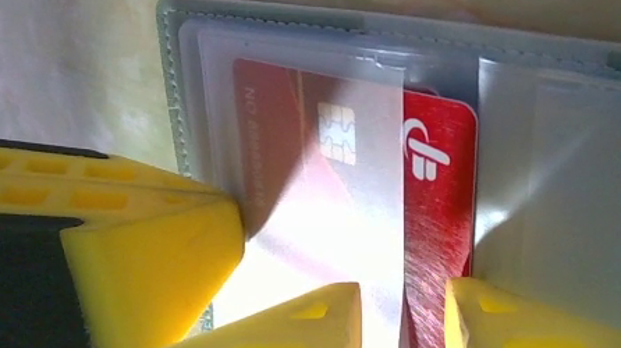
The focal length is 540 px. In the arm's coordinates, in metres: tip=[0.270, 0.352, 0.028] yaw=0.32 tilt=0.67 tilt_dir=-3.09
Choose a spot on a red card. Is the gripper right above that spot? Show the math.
Red card: at (439, 156)
Where the gripper would land: (433, 280)
Gap right in the image ≈ 0.001 m
Gap up in the image ≈ 0.025 m
Image right, in the arm's axes = (cos(yaw), sin(yaw)) = (cos(0.32), sin(0.32)) = (0.949, 0.315)
Image up, in the arm's axes = (-sin(yaw), cos(yaw)) = (-0.315, 0.949)
Move = gap right * image right + gap up * image up = 0.001 * (0.949, 0.315) + 0.025 * (-0.315, 0.949) = (-0.007, 0.024) m
New position = tip + move = (0.270, 0.352) + (-0.007, 0.024) = (0.263, 0.376) m
Distance to move = sqrt((-0.007)^2 + 0.024^2) = 0.025 m
Lined up (within 0.02 m)? 0.025 >= 0.02, so no
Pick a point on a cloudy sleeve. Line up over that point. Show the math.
Cloudy sleeve: at (294, 220)
Where the gripper would land: (433, 280)
Gap right in the image ≈ -0.036 m
Gap up in the image ≈ 0.002 m
Image right, in the arm's axes = (cos(yaw), sin(yaw)) = (cos(0.32), sin(0.32)) = (0.949, 0.315)
Image up, in the arm's axes = (-sin(yaw), cos(yaw)) = (-0.315, 0.949)
Move = gap right * image right + gap up * image up = -0.036 * (0.949, 0.315) + 0.002 * (-0.315, 0.949) = (-0.035, -0.009) m
New position = tip + move = (0.270, 0.352) + (-0.035, -0.009) = (0.235, 0.343) m
Distance to move = sqrt((-0.035)^2 + (-0.009)^2) = 0.036 m
Lined up before the move (within 0.02 m)? 0.036 >= 0.02, so no
